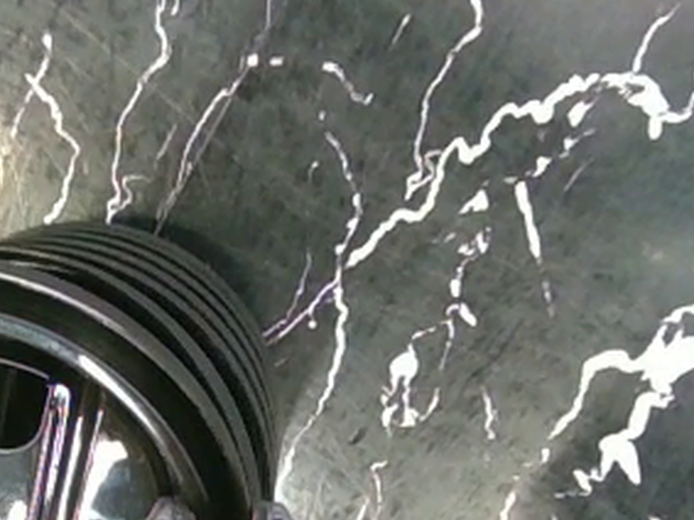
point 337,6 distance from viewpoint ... 22.7 centimetres
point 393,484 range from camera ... 23.8 centimetres
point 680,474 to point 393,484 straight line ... 7.0 centimetres
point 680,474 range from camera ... 24.0 centimetres
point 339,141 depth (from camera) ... 23.0 centimetres
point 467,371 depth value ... 23.6 centimetres
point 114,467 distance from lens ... 14.6 centimetres
